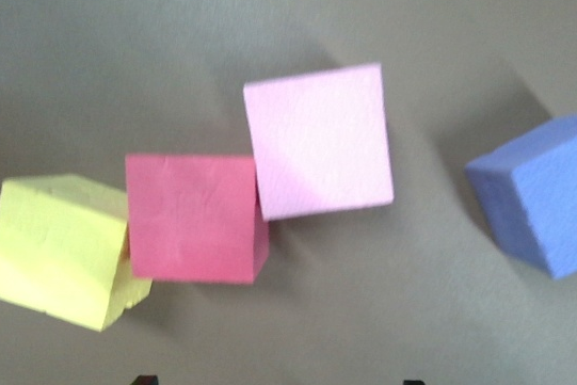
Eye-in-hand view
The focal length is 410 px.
Prompt: I'm curious how wide the pink block at (198, 228) is. Answer in metres.
Response: 0.062 meters.

Prompt: Quick check: how far is the yellow block at (59, 258) from the pink block at (198, 228) in metres?
Response: 0.071 meters.

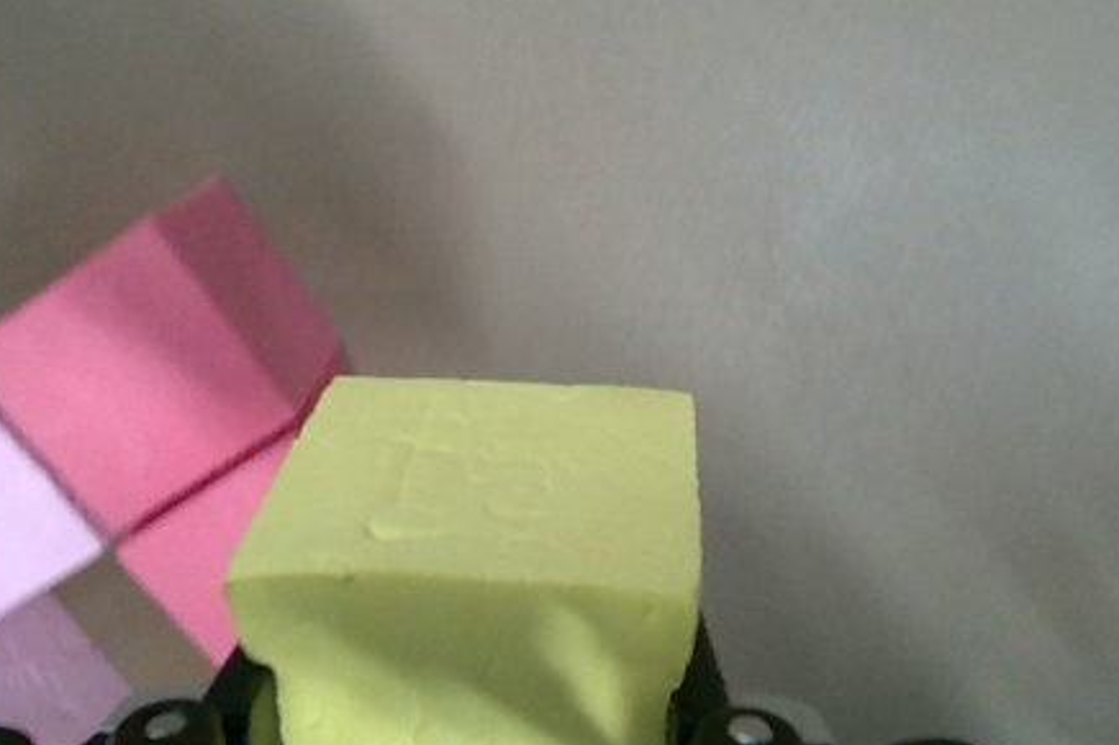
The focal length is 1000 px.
Prompt: I'm curious how wide the dark pink block at (175, 350) is. Answer in metres.
Response: 0.081 meters.

Prompt: Quick check: how far is the dark pink block at (175, 350) from the yellow block at (463, 581) in metres?
Response: 0.143 meters.

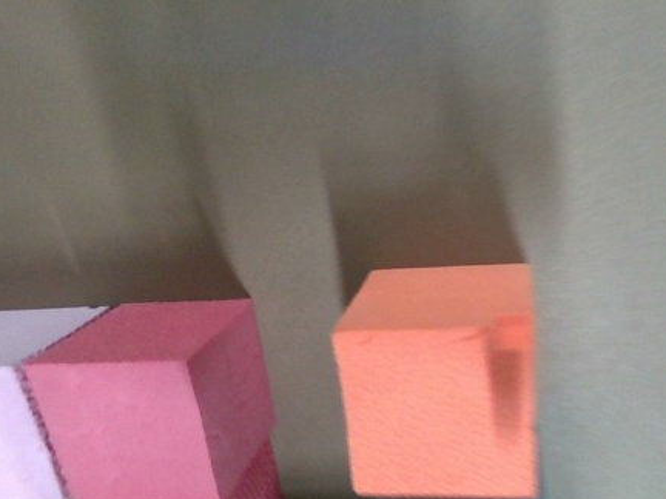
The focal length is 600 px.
Prompt: I'm curious how wide the orange block at (433, 344) is. Answer in metres.
Response: 0.056 meters.

